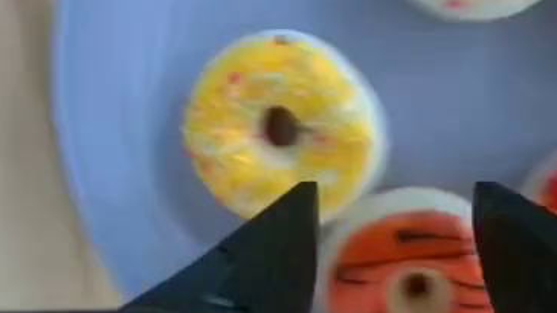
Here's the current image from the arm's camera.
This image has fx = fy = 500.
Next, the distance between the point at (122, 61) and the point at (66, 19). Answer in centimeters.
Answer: ~2cm.
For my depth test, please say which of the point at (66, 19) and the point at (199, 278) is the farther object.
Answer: The point at (66, 19).
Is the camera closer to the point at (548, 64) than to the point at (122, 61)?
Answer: Yes.
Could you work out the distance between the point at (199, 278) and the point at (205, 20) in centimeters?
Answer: ~9cm.
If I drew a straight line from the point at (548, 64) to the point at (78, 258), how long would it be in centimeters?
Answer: ~15cm.
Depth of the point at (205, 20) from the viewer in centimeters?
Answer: ~14cm.
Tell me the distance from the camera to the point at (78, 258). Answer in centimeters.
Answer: ~17cm.
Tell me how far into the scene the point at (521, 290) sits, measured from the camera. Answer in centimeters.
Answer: ~8cm.
